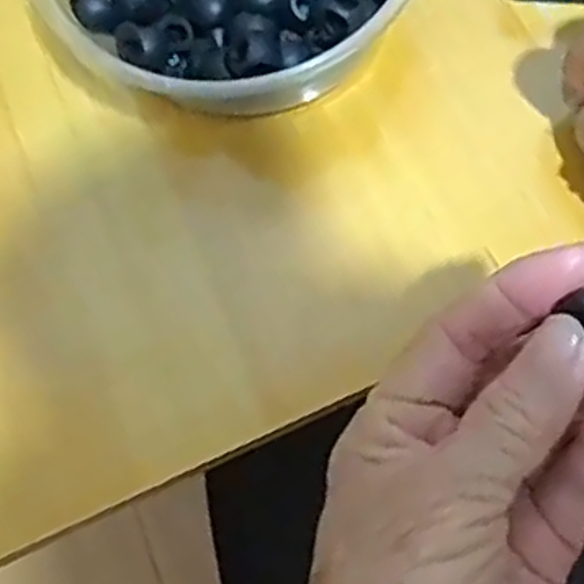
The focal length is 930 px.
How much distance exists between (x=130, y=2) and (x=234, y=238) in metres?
0.092

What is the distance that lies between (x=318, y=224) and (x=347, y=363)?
0.176 feet

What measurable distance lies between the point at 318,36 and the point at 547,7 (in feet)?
0.339

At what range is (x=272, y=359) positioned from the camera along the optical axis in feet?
1.107

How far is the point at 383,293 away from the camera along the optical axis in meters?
0.339

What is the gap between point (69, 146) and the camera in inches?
14.55

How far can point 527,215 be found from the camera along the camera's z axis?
335 millimetres

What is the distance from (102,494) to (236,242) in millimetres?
97

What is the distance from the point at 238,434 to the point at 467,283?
96 mm

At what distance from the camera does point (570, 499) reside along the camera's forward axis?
9.97 inches

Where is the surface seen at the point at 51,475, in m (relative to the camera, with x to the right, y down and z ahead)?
(-0.079, 0.060, 0.330)

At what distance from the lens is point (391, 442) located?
25.5 centimetres

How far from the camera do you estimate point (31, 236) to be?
36.0cm

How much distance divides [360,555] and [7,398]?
0.533 ft

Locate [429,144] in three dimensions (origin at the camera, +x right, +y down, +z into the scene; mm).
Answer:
(53, -56, 351)

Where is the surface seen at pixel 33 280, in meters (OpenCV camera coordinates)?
(-0.093, -0.005, 0.355)

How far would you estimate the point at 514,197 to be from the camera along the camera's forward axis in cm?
33.8

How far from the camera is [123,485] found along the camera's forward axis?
1.074 feet
